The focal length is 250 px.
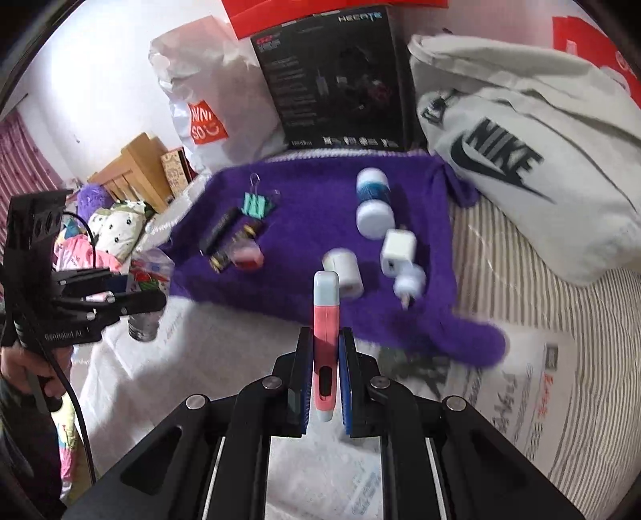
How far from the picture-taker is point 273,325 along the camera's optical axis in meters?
0.214

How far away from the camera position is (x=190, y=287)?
23.3cm

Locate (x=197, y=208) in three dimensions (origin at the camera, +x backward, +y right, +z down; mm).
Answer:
(-321, -190, -95)

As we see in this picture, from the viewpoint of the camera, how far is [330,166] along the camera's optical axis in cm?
29.9

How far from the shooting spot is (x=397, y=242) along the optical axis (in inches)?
7.76

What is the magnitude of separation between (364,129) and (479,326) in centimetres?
31.9

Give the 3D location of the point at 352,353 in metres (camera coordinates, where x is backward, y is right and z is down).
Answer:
(-0.099, 0.011, 0.034)

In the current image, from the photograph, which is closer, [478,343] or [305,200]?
[478,343]

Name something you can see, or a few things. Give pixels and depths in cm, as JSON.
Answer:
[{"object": "pink pen", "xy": [325, 320], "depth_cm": 11.5}]

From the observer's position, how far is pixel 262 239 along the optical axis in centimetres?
27.7

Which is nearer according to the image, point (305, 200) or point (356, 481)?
point (356, 481)

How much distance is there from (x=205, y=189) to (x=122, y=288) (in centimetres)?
21.9

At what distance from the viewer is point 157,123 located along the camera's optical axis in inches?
22.97

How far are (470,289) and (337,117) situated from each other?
308 mm

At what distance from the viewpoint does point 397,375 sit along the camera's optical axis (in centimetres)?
16.5

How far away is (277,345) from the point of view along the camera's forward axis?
0.662 feet

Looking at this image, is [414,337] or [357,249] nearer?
[414,337]

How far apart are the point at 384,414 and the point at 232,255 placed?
215 mm
